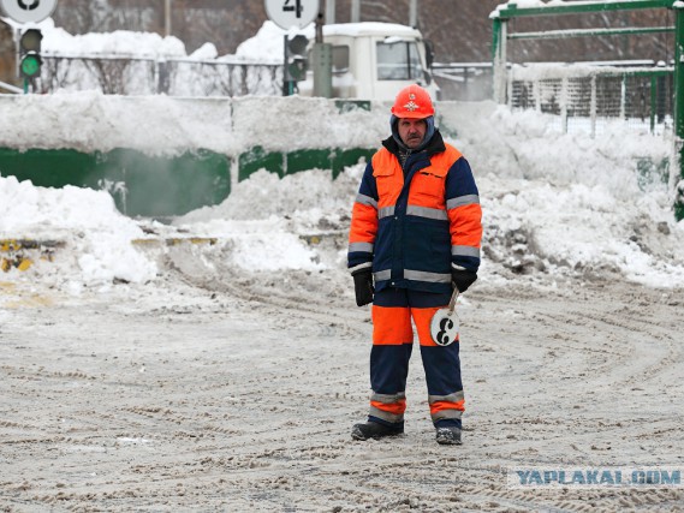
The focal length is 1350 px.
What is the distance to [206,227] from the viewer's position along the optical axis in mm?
14633

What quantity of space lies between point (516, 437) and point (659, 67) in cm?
1050

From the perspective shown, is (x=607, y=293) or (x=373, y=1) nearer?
(x=607, y=293)

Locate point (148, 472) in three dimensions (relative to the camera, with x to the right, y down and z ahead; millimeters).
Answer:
(-929, 1038, 6478)

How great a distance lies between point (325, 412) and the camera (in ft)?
26.6

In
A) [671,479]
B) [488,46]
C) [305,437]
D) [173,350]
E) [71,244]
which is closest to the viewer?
[671,479]

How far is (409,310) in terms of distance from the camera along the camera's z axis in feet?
24.2

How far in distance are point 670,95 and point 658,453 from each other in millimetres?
10443

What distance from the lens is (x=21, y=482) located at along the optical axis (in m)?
6.31

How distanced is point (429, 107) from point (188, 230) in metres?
7.41

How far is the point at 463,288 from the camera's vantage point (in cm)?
721

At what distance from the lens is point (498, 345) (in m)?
10.7

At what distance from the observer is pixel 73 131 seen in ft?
47.6

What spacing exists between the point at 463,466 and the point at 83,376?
3.57m

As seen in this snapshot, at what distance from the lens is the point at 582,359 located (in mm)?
10130

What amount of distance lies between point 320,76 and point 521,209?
554cm

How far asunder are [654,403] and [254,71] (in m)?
28.1

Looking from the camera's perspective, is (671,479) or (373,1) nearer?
(671,479)

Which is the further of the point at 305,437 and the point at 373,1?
the point at 373,1

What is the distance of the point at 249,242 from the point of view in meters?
14.0

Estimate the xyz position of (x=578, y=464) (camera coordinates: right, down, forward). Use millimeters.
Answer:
(1150, 1010, 6580)

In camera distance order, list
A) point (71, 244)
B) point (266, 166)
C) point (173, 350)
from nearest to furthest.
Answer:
1. point (173, 350)
2. point (71, 244)
3. point (266, 166)

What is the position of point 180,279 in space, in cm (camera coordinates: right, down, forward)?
(-157, 22, 1319)
